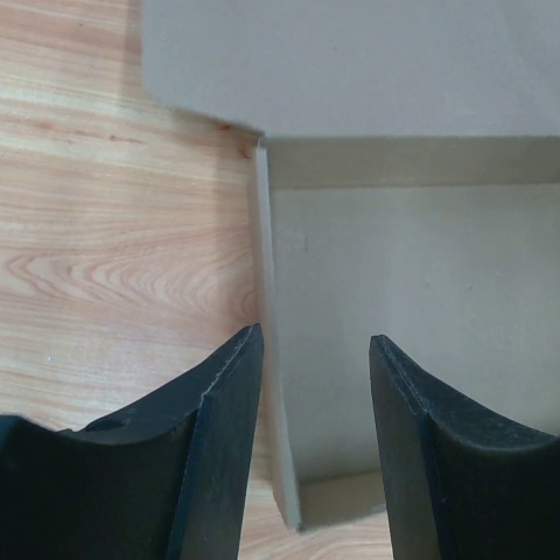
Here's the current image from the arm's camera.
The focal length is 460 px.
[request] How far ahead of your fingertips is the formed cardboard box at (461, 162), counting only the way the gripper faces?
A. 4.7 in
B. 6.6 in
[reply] B
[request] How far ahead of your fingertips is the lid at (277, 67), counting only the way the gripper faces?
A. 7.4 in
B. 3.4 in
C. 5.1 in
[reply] A
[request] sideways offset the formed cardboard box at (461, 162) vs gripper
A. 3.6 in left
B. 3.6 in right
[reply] B
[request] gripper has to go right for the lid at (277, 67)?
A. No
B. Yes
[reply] A
